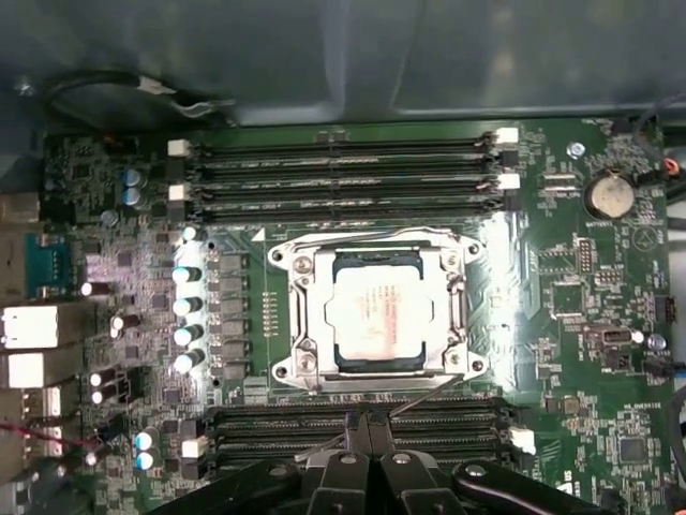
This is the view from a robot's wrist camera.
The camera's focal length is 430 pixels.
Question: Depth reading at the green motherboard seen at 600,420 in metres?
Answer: Roughly 0.206 meters

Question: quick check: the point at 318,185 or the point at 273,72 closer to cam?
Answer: The point at 273,72

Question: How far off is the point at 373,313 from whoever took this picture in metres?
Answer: Roughly 0.199 meters

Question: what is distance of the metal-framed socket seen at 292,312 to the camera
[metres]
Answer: Roughly 0.203 meters

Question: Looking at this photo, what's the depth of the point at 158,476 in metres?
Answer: Roughly 0.206 meters

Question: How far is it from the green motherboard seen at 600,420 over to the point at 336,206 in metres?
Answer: Roughly 0.167 meters

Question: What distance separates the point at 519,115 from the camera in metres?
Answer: Roughly 0.207 meters

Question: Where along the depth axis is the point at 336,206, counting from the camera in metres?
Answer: Roughly 0.206 meters

